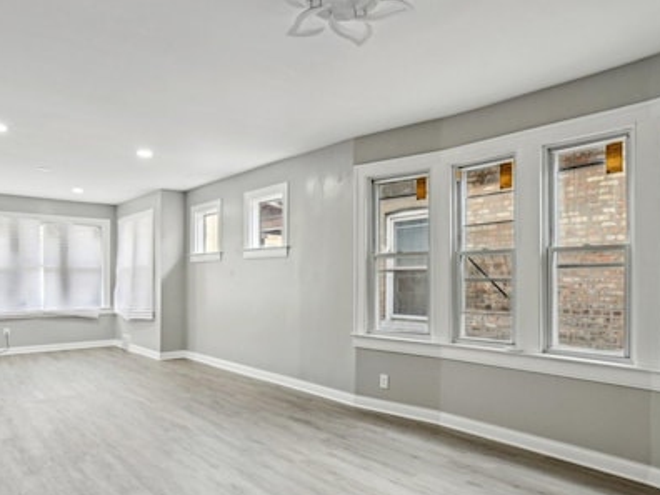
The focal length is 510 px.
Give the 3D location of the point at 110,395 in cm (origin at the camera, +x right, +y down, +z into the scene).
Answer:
(-234, 159, 528)

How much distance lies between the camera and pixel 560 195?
3.84m

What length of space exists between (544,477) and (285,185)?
155 inches

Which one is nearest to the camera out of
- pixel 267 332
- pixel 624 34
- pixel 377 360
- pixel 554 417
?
pixel 624 34

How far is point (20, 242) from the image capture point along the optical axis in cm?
818

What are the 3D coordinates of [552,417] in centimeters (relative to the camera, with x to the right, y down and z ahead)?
(156, 121, 360)

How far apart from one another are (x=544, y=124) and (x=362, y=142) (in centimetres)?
176

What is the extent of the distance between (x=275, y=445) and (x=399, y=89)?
279 centimetres

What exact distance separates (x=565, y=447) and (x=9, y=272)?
8222mm

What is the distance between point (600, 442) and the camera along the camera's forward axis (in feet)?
11.0

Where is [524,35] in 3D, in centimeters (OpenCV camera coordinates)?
(109, -119, 306)

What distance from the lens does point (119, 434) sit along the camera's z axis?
3984 mm

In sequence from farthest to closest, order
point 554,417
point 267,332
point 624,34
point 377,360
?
1. point 267,332
2. point 377,360
3. point 554,417
4. point 624,34

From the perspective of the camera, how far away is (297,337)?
569cm

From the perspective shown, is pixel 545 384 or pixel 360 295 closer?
pixel 545 384

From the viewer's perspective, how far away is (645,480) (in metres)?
3.11

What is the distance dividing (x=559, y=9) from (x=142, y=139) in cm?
382

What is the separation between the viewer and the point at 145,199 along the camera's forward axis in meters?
8.23

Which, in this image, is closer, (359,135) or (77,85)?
(77,85)

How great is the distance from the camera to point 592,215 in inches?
144

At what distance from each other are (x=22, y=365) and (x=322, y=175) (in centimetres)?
510

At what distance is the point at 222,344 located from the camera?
6.95 m

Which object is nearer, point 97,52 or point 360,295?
point 97,52
